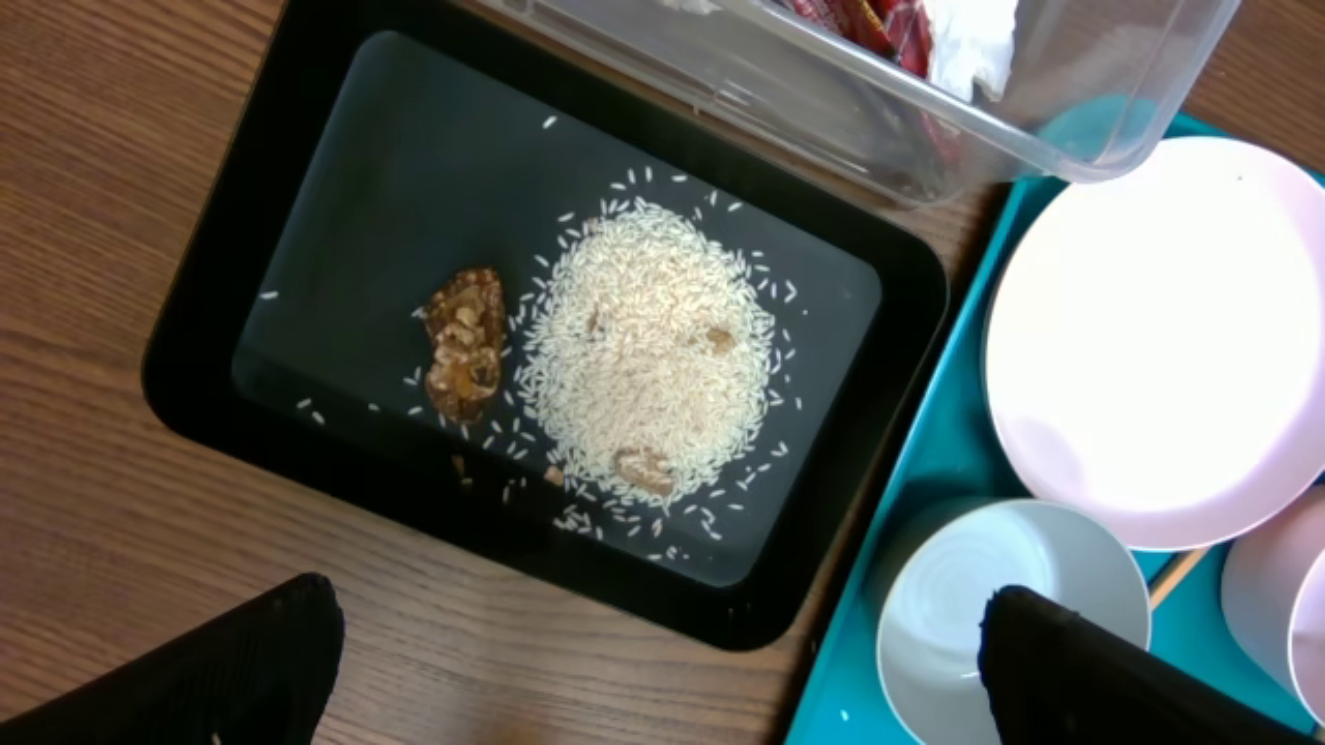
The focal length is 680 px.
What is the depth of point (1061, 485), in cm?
31.7
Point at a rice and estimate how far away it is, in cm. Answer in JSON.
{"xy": [651, 288], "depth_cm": 28.8}
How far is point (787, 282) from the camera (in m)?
0.299
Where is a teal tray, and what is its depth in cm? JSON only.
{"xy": [949, 464], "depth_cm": 31.7}
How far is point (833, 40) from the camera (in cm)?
18.9
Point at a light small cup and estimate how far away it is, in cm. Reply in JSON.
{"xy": [978, 547], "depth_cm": 31.6}
